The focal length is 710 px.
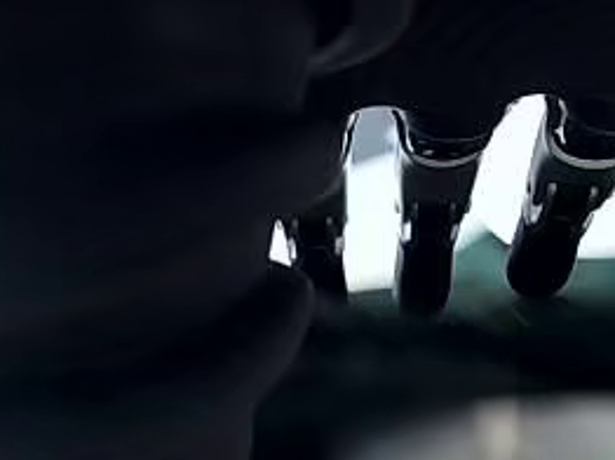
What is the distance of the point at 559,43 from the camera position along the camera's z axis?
8.4 cm

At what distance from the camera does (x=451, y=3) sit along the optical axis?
7.7cm

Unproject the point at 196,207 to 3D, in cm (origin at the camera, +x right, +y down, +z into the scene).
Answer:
(-0.9, -0.2, 5.7)

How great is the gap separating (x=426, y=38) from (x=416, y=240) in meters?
0.079

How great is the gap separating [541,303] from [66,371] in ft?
0.474

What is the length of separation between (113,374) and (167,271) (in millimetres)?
10

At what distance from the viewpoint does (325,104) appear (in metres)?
0.078

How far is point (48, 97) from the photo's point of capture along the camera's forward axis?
0.164 ft

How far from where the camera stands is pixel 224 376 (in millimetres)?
63

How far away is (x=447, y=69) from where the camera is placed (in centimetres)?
8.8

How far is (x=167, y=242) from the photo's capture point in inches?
2.25

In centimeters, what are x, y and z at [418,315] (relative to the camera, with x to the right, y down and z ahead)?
(2.8, 2.2, 17.8)

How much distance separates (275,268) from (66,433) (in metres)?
0.025

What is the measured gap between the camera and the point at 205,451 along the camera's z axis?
0.214 ft

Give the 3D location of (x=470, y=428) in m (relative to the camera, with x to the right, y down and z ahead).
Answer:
(0.039, 0.047, 0.163)

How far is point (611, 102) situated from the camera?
0.101m
